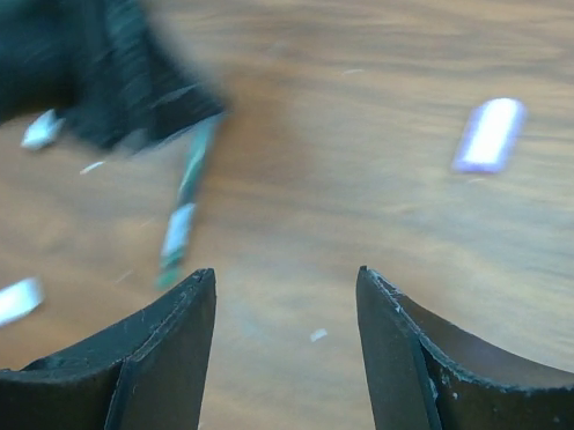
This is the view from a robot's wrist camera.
Let me know the depth of the point at (238, 235). [cm] Answer in a sentence.
=> In camera coordinates, the point at (238, 235) has a depth of 31.6 cm.
Would you say the point at (221, 354) sits under 20 cm away from the camera? True or false?
=> false
Relative to the camera, is the point at (353, 73) nearer than the point at (50, 264)? True or false?
=> true
Measure how far the point at (238, 235) and the point at (490, 12) are from each other. [cm] Answer in a sentence.
=> The actual distance between the point at (238, 235) and the point at (490, 12) is close to 21.5 cm.
Depth reading at the point at (490, 12) in cm? Answer in a sentence.
=> The point at (490, 12) appears at a camera distance of 28.4 cm.
What's the z-distance of the point at (313, 282) from the camera in cm? Answer in a sentence.
=> The distance from the camera to the point at (313, 282) is 30.1 cm.
How far away does the point at (554, 138) sit from the point where this was shot in cm? Answer in a sentence.
=> The point at (554, 138) has a depth from the camera of 26.9 cm.
Measure the point at (313, 282) to the point at (353, 73), straight line. [cm] Answer in a sentence.
=> The distance separating the point at (313, 282) and the point at (353, 73) is roughly 14.1 cm.
